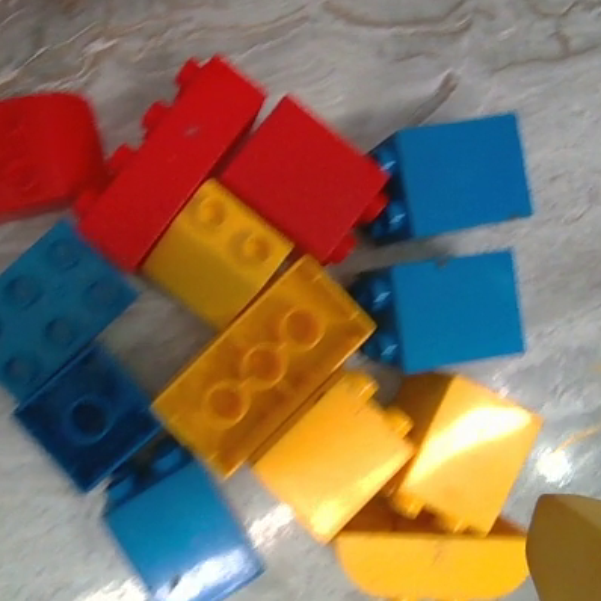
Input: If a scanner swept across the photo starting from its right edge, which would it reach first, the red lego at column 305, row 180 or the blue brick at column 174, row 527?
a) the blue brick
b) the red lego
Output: b
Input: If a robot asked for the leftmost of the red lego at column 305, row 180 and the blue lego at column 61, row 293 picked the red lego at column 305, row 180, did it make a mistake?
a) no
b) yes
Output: b
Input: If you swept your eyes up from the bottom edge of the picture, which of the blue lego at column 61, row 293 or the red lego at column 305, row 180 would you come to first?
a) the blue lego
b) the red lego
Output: a
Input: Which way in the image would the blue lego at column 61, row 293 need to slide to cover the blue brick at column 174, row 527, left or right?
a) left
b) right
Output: b
